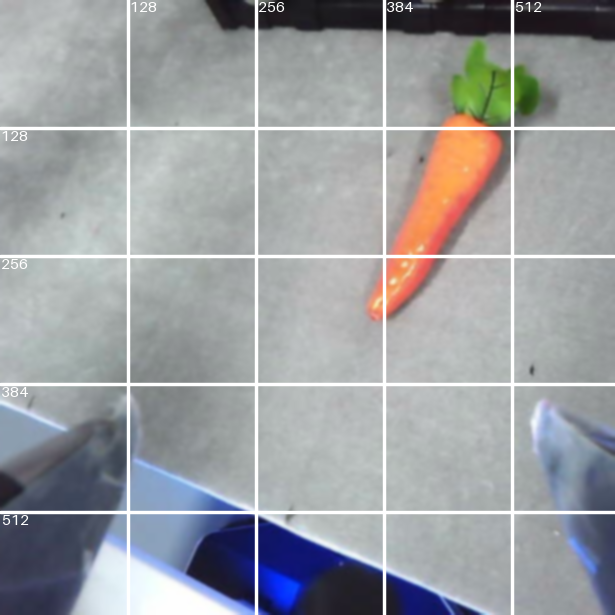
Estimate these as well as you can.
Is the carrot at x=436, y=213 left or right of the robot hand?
right

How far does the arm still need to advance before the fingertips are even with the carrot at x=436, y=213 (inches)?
around 9.2 inches

